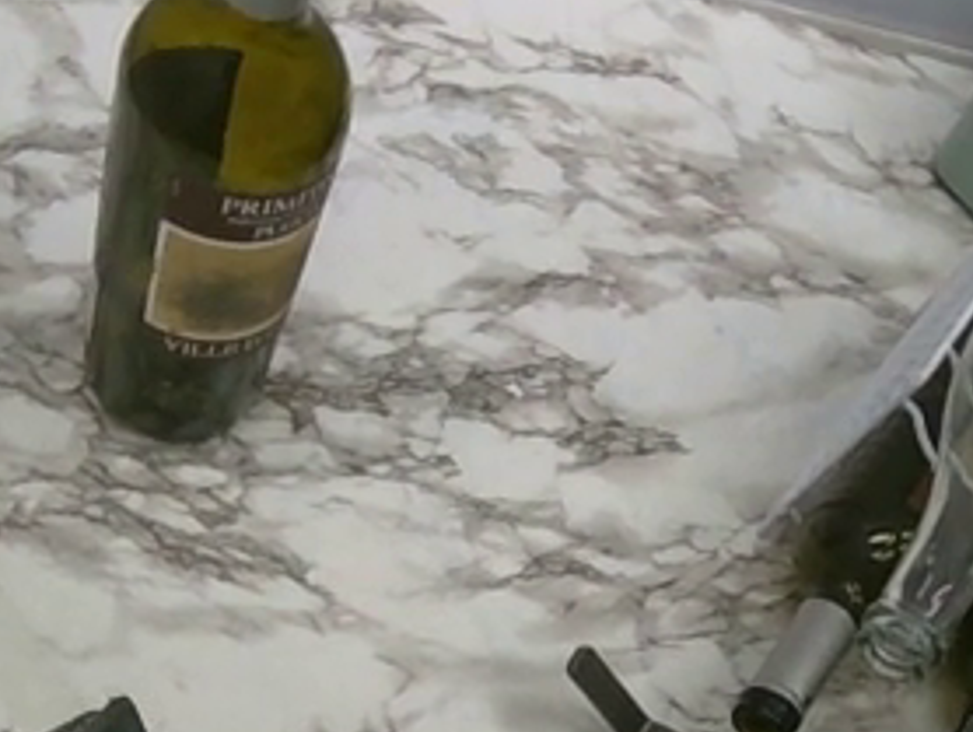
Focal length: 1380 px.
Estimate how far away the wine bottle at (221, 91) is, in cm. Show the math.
Actual span ≈ 7.1 cm
Edges: (121, 76), (349, 112)
Span in pixels = √((349 - 121)² + (112 - 76)²) = 231 px
Depth = focal length · actual span / span in pixels = 1380 · 7.1 / 231 = 42.4 cm
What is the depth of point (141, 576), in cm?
55.0
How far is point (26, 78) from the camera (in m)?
0.627
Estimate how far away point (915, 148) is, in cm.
85.9
